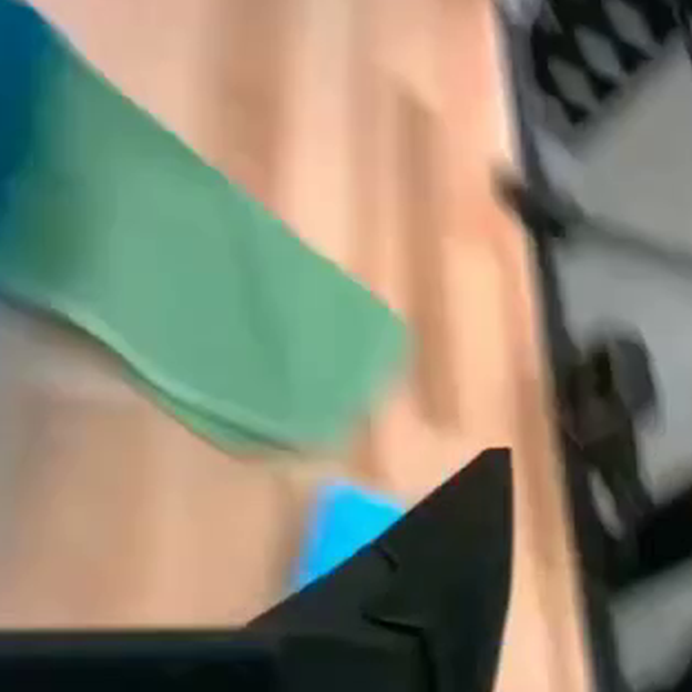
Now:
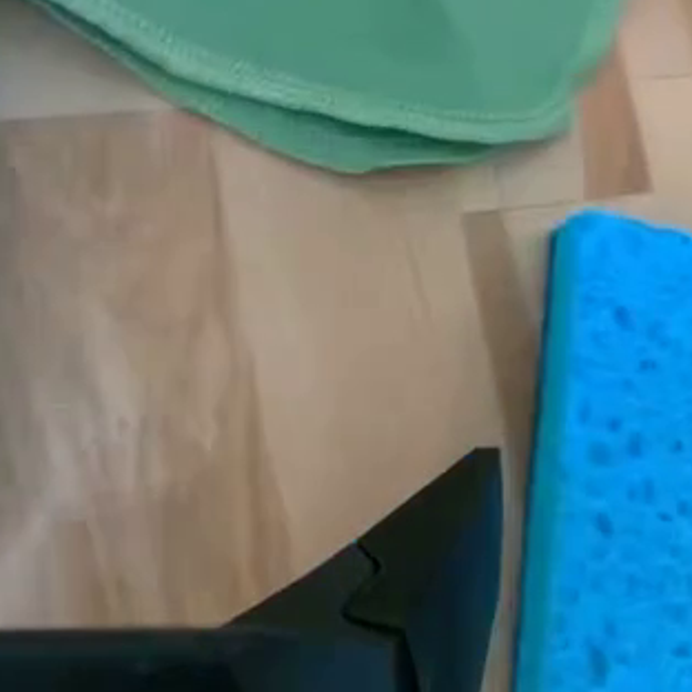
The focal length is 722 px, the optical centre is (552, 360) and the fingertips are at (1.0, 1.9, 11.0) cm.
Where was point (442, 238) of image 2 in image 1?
[266, 493]
